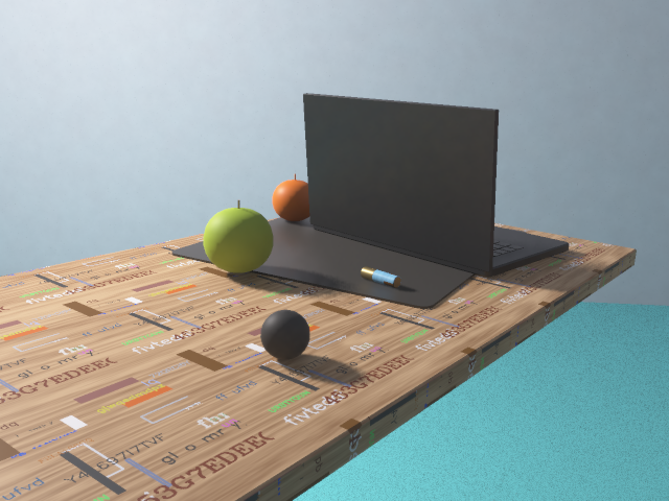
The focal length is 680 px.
1. Which one is more distant from the lens: the spot at pixel <471, 249> or the spot at pixel <296, 185>?
spot at pixel <296, 185>
2. What's the range from the camera to the ball at <285, 334> (mm)? Digits only.
568
3. Which is farther away in this picture, the laptop at <413, 182> or the spot at pixel <285, 199>?
spot at pixel <285, 199>
